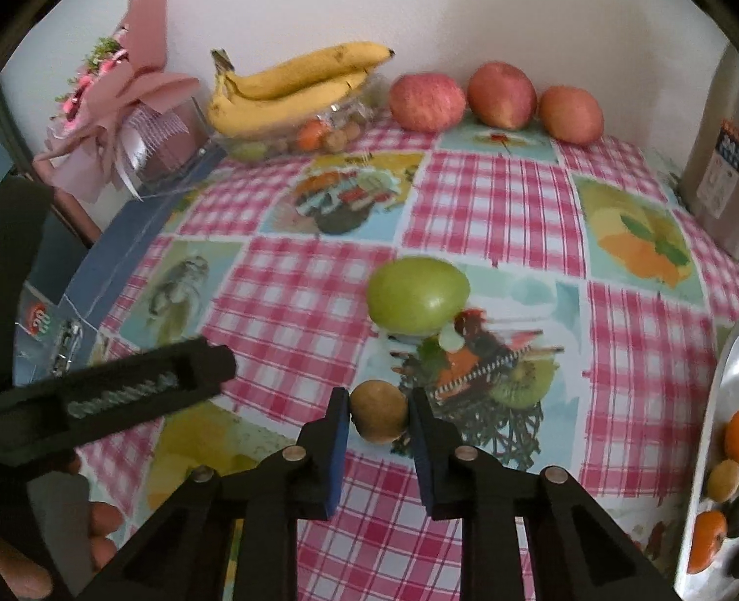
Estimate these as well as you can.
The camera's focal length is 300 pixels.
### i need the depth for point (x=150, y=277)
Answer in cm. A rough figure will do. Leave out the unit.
25

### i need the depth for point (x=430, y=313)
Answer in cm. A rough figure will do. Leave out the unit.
14

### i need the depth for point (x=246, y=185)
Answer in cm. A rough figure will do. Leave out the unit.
29

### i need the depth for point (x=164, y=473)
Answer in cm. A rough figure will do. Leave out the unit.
14

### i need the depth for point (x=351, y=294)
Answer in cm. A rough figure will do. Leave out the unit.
18

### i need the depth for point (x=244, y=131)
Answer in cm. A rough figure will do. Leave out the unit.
26

